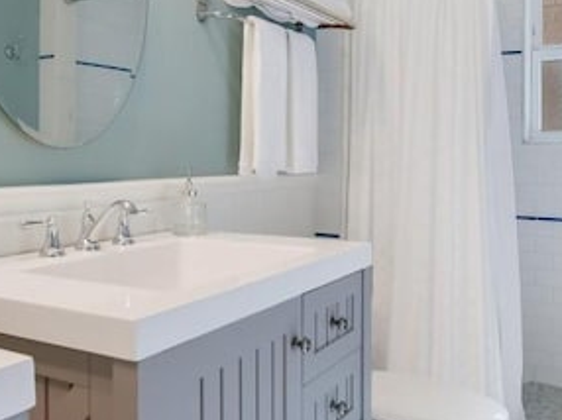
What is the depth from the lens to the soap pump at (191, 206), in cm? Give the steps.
Edges: (190, 177), (190, 236)
Physical size parallel to the image plane ≈ 14.9 cm
Apparent size = 236 − 177 = 59 px
Focal length ≈ 640 px
Depth = focal length × physical size ÷ apparent size = 640 × 14.9 ÷ 59 = 161.6 cm
